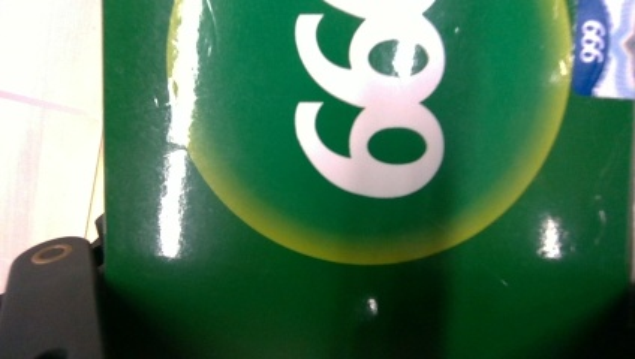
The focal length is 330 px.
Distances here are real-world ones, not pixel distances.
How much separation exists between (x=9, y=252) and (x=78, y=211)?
32 mm

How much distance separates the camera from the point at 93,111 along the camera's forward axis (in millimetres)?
121

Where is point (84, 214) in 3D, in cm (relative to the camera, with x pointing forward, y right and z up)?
(12.3, -8.9, -1.3)

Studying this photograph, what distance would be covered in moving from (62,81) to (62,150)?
0.026 metres

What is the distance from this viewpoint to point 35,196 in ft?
0.404

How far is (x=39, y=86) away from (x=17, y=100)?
0.40 inches

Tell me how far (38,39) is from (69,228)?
7.1cm

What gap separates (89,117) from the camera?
0.121 m

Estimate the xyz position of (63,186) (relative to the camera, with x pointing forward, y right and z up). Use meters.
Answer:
(0.123, -0.097, -0.002)

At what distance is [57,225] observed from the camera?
12.4 cm

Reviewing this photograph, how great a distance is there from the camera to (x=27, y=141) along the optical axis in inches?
4.77

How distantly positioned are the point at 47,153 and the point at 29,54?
0.037 meters

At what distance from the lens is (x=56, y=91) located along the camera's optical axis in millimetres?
121

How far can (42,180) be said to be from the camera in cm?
12.3

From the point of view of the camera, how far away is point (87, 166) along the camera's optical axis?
12.2 centimetres

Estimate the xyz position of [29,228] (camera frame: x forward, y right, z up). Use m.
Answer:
(0.124, -0.111, -0.019)

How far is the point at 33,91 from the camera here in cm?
12.0
